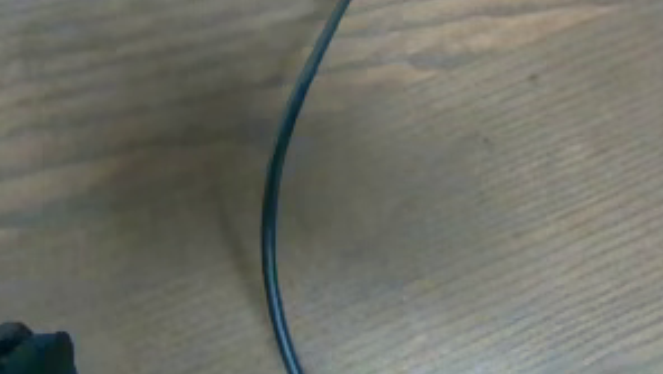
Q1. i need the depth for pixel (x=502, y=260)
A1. 28.7 cm.

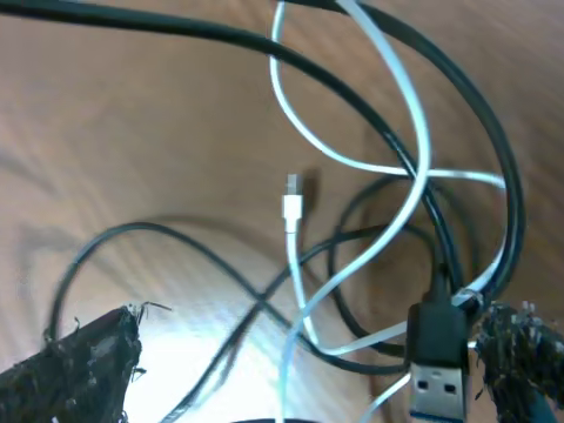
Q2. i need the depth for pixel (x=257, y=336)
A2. 22.2 cm.

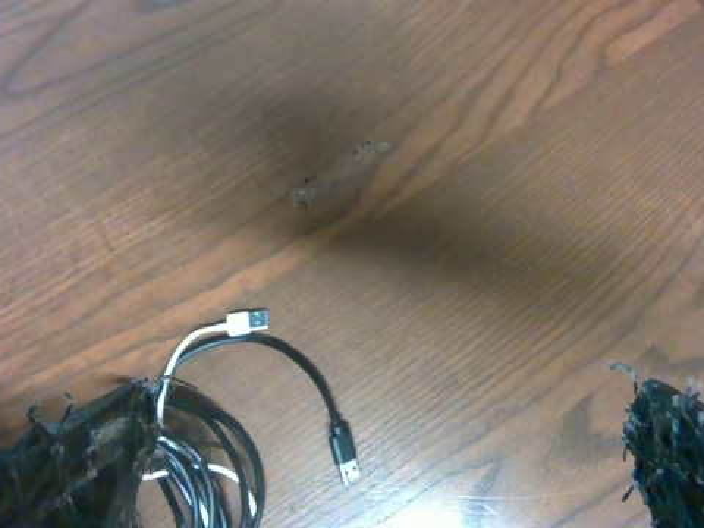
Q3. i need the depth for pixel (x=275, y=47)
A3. 37.7 cm.

